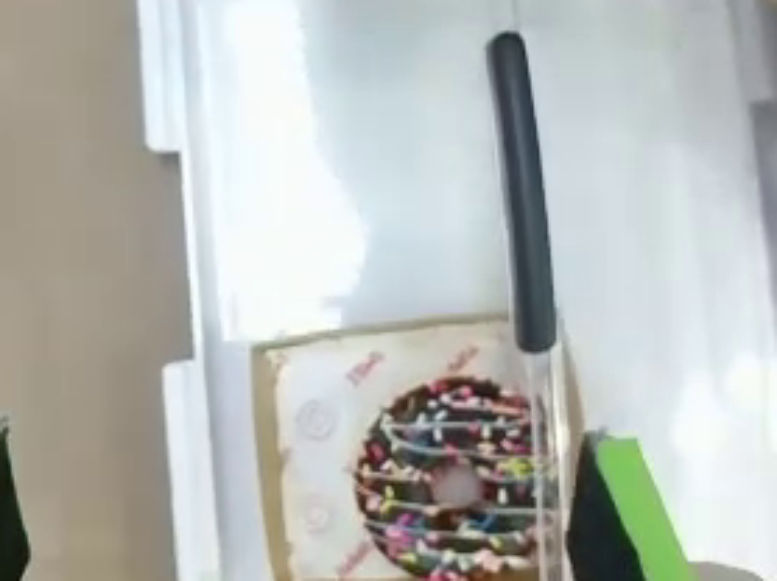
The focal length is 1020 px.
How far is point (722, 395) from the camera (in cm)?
45.2
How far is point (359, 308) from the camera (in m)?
0.473
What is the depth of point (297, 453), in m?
0.450
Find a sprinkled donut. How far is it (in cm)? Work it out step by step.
Location: (443, 476)
Edge pixels: (356, 491), (534, 478)
Size in pixels = √((534 - 356)² + (491 - 478)²) = 178 px
Actual size ≈ 7.8 cm
Depth = focal length × actual size / size in pixels = 1020 × 7.8 / 178 = 44.7 cm
